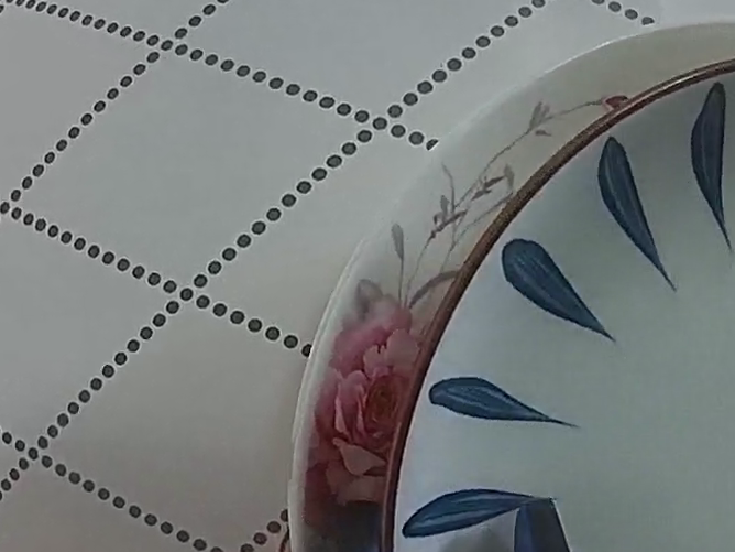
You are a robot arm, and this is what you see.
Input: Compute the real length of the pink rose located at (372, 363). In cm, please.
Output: I make the pink rose located at (372, 363) about 3.7 cm.
